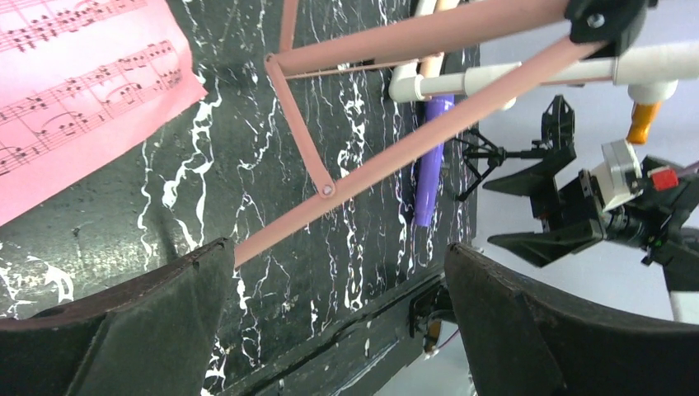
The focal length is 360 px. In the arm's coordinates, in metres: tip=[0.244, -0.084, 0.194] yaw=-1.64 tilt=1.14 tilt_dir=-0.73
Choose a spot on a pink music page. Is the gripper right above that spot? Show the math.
Pink music page: at (98, 78)
Spot straight below the gripper: (140, 213)
Error right in the image ≈ -0.027 m
Error up in the image ≈ 0.088 m
Image right, in the arm's axes = (cos(yaw), sin(yaw)) = (cos(-1.64), sin(-1.64)) = (-0.069, -0.998)
Image up, in the arm's axes = (-sin(yaw), cos(yaw)) = (0.998, -0.069)
Move = error right × image right + error up × image up = -0.027 × (-0.069, -0.998) + 0.088 × (0.998, -0.069) = (0.090, 0.021) m
New position = tip + move = (0.244, -0.084) + (0.090, 0.021) = (0.334, -0.063) m
Length of the move = √(0.090² + 0.021²) = 0.092 m
Lined up (within 0.02 m)? 0.092 ≥ 0.02, so no
